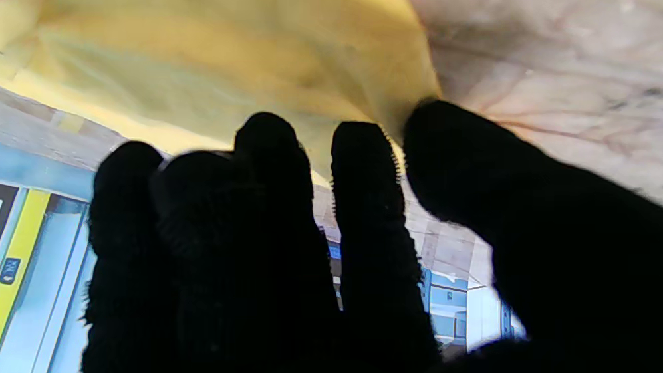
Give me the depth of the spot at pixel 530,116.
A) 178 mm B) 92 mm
B)

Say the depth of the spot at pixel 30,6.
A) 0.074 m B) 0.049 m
A)

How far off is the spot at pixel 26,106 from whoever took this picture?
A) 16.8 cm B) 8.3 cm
A)

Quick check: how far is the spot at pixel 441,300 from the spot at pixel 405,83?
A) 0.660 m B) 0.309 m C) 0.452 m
C)

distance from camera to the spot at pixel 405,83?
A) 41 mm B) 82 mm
B)

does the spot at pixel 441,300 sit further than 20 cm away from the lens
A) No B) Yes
B)

